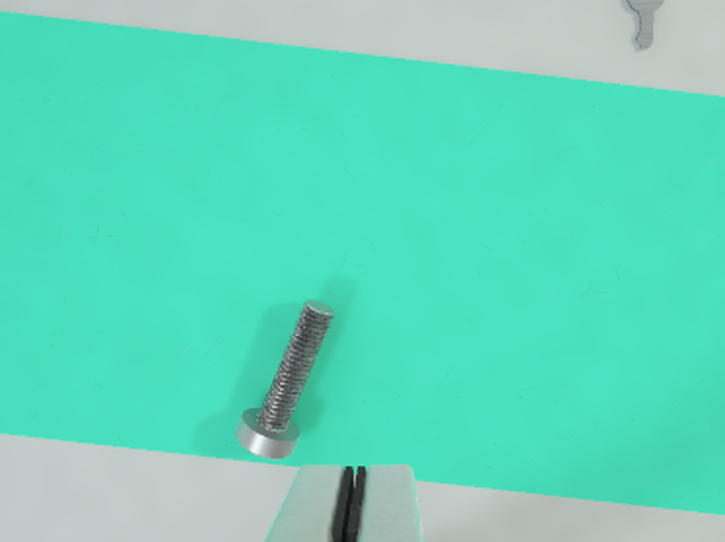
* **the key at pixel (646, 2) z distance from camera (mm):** 400
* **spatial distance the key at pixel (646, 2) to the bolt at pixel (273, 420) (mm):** 323
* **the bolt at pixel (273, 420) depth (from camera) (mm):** 443
